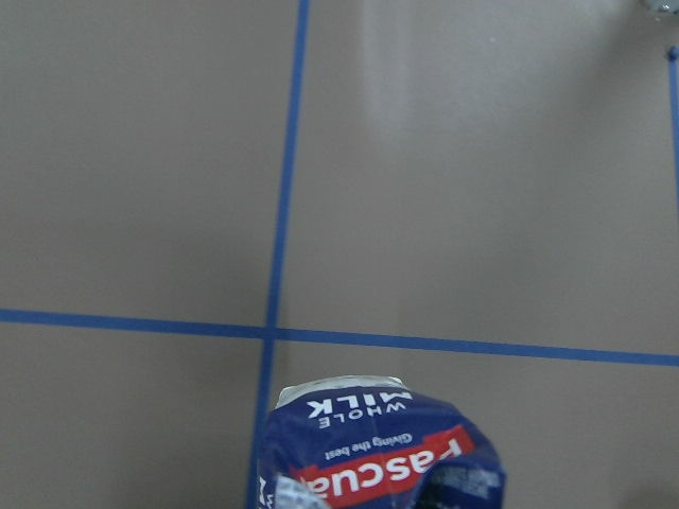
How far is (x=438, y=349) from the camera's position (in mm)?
432

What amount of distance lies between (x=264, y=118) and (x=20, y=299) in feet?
0.818

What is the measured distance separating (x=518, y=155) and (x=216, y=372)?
34.2cm

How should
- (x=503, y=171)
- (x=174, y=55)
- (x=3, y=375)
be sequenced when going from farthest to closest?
(x=503, y=171) → (x=174, y=55) → (x=3, y=375)

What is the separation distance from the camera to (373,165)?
0.452 metres

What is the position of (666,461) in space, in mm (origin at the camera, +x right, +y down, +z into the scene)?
(298, 187, 447)

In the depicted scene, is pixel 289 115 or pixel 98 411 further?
pixel 289 115

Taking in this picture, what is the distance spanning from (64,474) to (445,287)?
34.0cm

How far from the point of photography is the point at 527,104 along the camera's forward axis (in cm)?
48.8

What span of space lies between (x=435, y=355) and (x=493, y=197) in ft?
0.521

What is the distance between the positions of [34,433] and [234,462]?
15.3 cm

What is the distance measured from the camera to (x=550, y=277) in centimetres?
46.0

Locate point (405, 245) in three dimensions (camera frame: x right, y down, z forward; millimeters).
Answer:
(59, -11, 444)

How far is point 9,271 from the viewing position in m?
0.390

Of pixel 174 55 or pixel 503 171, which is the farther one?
pixel 503 171

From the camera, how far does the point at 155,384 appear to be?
39.2 cm

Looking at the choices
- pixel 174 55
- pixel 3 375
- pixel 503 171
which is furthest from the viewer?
pixel 503 171

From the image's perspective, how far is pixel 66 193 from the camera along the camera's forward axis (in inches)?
16.01

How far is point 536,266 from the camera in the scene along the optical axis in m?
0.460

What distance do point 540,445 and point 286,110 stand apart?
1.225ft

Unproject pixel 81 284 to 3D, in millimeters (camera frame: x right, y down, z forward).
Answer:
(-208, 22, 396)

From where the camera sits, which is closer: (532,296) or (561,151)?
(532,296)

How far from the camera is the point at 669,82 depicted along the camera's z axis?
520 millimetres
